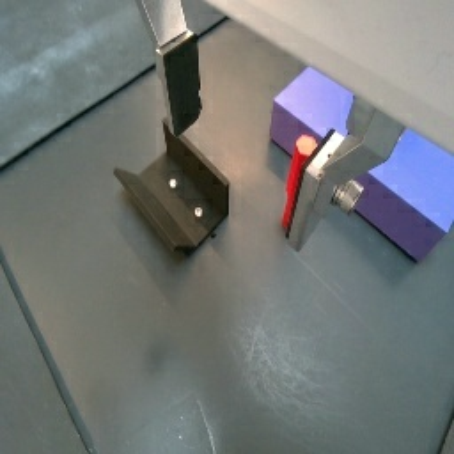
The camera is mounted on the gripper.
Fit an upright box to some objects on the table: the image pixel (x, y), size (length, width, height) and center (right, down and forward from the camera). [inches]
- black metal bracket: [181, 194], [4.8, 3.4, 1.8], [-2.7, -1.3, 13.5] in

